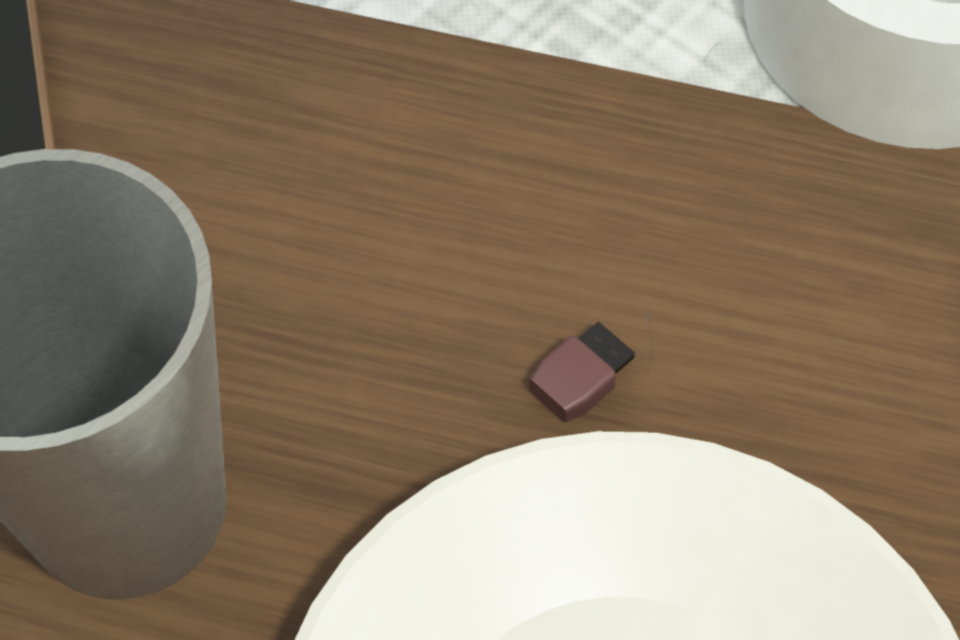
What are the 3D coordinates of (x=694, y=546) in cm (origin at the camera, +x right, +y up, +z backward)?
(5.4, -5.7, -45.4)

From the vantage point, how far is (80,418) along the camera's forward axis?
0.474 meters

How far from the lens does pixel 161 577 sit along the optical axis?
17.86 inches

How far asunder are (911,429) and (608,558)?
93mm

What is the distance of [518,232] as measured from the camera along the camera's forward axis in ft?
1.693

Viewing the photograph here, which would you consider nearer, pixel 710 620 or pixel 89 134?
pixel 710 620

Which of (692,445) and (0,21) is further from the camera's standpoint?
(0,21)

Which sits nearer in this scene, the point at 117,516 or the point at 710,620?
the point at 117,516

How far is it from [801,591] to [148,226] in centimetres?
18.3

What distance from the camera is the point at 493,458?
1.487 feet

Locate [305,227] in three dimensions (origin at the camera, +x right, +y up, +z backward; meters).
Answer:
(-0.050, 0.027, -0.518)

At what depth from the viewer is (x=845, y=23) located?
49.7 centimetres

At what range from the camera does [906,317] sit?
0.500 meters

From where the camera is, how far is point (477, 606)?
1.475ft

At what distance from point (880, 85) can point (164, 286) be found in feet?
0.706

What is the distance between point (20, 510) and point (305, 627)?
75mm

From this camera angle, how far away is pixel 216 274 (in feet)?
1.673

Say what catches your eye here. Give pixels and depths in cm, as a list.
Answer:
- plug (579,372): 48.1 cm
